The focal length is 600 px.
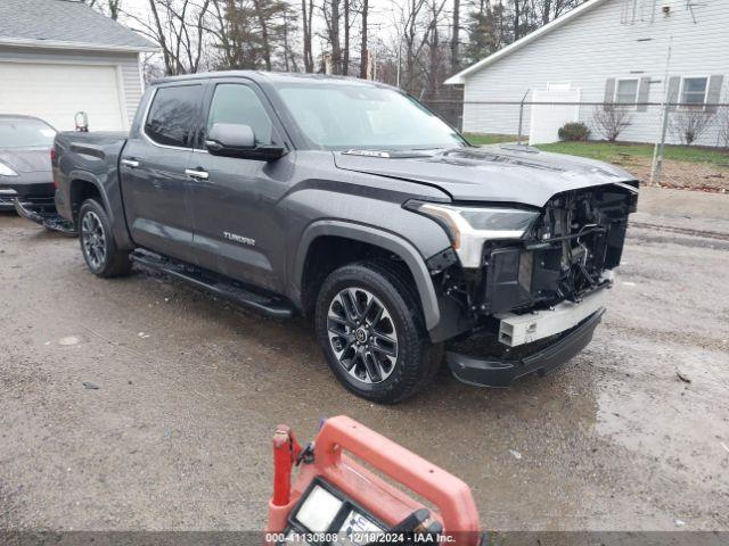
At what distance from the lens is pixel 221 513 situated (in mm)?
2645

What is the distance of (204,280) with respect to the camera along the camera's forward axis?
183 inches

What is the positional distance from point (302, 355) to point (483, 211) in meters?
1.93

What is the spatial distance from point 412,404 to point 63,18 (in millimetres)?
18186

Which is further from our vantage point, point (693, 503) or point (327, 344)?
point (327, 344)

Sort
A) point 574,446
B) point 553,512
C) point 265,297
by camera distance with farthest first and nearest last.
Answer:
1. point 265,297
2. point 574,446
3. point 553,512

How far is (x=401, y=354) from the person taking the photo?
3.26 metres

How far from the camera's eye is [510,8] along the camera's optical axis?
120 feet

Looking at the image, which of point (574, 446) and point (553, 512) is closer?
point (553, 512)

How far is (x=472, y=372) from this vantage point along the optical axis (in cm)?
308

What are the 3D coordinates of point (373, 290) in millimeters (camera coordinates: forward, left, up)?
(3330, -48, -98)

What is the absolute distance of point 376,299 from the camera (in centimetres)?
334

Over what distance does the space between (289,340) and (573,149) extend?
16.9m

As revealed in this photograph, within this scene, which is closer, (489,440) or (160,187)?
(489,440)

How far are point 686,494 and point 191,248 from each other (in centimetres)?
357

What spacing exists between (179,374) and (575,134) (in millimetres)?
20856

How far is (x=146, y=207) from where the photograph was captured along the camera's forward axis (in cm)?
505

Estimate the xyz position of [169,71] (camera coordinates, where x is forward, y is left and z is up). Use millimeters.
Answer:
(35906, 11712, 12122)

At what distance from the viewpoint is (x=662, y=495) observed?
281cm

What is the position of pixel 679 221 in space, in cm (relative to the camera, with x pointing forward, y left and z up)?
(929, -489, 80)

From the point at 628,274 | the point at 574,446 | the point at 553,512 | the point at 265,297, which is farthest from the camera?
the point at 628,274

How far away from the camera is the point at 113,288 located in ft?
19.2

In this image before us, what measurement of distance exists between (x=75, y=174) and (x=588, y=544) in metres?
5.48
